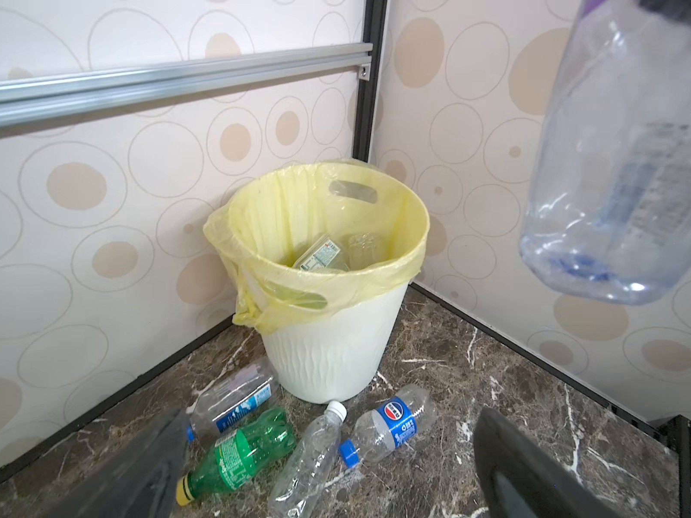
[request] On screen, must the white ribbed bin at (326, 355) move down or up to reach the green Sprite bottle?
[reply] down
[request] which direction does the green Sprite bottle need to be dragged to reach the blue label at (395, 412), right or left?
[reply] right
[request] How must the white ribbed bin at (326, 355) translate in the camera frame (left/right, up/down, forward/back) to arrive where the blue label at (395, 412) is? Give it in inches. Use signs: + is right and down and forward.
[reply] (4.0, 3.7, 1.8)
